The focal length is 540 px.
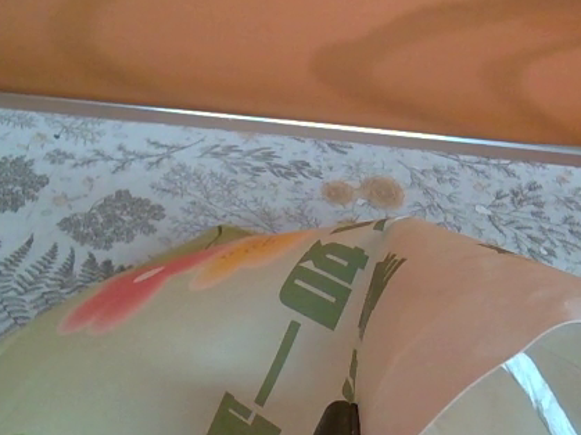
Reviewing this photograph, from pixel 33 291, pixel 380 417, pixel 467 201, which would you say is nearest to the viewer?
pixel 380 417

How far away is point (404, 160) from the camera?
0.508 m

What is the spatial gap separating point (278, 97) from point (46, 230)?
23.9 cm

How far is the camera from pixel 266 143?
1.643ft

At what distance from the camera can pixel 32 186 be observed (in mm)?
442

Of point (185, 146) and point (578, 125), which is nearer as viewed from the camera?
point (185, 146)

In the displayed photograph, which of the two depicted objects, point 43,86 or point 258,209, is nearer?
point 258,209

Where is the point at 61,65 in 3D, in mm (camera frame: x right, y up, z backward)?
(-202, 135, -510)

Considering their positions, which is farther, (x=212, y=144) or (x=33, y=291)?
(x=212, y=144)

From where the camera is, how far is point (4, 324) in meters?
0.365

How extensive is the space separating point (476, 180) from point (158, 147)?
0.952 feet

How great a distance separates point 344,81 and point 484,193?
170 millimetres

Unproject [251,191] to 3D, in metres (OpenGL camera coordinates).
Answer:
(-0.032, 0.021, -0.462)

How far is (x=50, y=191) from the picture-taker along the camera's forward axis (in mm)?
439

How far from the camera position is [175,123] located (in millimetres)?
508

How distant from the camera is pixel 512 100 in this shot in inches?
20.98

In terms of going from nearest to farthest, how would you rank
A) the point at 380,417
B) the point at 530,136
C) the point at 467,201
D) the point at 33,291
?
the point at 380,417, the point at 33,291, the point at 467,201, the point at 530,136

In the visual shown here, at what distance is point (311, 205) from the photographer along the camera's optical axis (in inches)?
18.04

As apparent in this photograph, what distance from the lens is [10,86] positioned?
527 millimetres

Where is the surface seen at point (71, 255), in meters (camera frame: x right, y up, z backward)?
(-0.156, -0.028, -0.404)

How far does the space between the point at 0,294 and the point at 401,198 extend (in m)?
0.315

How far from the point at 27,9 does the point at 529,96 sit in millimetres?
460

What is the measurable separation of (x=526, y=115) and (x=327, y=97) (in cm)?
20.9
